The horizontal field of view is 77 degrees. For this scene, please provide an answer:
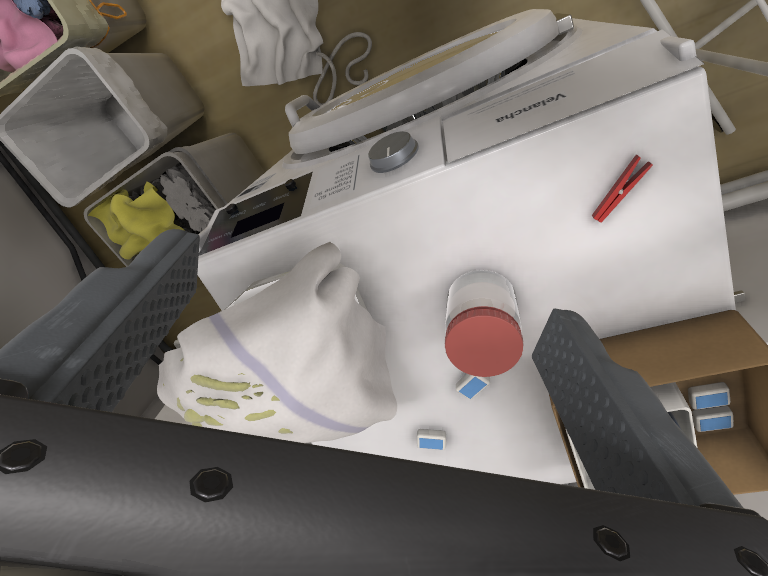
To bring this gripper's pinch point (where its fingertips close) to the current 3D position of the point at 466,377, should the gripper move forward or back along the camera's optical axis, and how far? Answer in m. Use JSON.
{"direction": "forward", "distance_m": 0.482}

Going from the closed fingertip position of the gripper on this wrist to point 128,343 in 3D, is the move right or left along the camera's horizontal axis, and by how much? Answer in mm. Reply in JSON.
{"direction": "left", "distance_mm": 52}

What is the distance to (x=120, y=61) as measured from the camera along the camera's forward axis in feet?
3.645

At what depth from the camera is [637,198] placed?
1.631 feet

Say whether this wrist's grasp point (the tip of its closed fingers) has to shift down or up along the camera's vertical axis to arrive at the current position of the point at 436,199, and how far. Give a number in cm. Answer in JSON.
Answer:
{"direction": "up", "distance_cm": 10.1}

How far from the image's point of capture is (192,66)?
1.324m

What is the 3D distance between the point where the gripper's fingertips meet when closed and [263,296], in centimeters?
36.2

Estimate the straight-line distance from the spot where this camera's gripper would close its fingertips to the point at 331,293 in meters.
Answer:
0.316

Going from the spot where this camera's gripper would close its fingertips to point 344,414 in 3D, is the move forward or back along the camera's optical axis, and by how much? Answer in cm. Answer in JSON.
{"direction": "forward", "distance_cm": 33.8}

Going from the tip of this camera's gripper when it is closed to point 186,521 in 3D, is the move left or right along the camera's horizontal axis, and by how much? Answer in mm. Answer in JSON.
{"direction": "left", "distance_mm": 19}

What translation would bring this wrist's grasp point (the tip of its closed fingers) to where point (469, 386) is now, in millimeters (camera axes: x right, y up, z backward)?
(115, -126, -481)

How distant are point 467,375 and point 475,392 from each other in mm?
25

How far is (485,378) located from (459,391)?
0.039m

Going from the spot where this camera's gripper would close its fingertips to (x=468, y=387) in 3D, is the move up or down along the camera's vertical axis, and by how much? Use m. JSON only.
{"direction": "down", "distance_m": 0.128}

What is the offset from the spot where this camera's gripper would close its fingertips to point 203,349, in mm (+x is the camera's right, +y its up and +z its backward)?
(-169, -55, -303)

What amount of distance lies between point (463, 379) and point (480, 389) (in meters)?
0.025

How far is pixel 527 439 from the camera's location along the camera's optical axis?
689mm

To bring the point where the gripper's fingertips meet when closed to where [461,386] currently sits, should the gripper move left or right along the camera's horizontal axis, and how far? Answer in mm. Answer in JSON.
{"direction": "right", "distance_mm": 105}

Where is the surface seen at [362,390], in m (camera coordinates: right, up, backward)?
(-0.022, -0.106, -0.496)

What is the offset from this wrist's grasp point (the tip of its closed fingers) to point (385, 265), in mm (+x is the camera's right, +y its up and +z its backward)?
(4, 31, -427)
